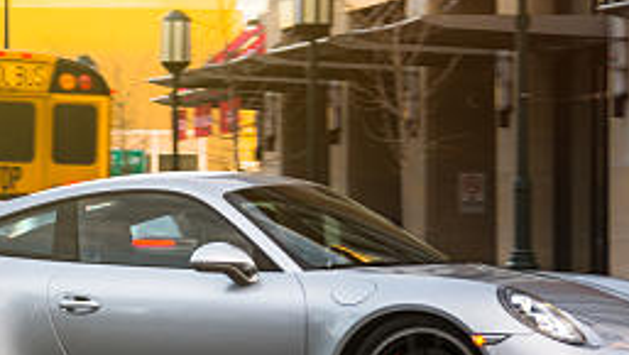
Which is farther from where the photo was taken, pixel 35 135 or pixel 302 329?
pixel 35 135

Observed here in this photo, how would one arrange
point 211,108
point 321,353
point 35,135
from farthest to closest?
point 211,108, point 35,135, point 321,353

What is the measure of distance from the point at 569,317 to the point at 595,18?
58.1 ft

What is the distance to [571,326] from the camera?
9.64 meters

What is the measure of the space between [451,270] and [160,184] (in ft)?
4.67

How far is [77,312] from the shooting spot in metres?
10.4

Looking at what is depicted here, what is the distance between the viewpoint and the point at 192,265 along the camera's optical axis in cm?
1019

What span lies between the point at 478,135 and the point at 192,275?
81.9 feet

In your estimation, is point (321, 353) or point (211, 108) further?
point (211, 108)

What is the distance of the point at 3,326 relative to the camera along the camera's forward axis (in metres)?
10.6

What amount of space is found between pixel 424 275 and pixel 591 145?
21453mm

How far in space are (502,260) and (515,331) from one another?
23.2 m

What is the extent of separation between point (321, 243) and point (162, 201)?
0.78 meters

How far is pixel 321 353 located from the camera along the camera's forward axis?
9915 mm

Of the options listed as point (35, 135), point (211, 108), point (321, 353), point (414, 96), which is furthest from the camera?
point (211, 108)

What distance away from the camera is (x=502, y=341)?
9.58 meters

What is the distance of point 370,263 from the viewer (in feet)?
34.0

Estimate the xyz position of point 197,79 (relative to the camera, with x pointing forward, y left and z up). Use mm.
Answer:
(35534, 1764, 1471)

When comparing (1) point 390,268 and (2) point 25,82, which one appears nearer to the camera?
(1) point 390,268

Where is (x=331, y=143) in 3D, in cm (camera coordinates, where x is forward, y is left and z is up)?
(3890, -28, 56)

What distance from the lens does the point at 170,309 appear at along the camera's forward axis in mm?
10265

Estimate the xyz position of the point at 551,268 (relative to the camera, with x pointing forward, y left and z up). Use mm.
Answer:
(31996, -3231, -1232)

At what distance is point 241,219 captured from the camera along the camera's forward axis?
10.4 meters
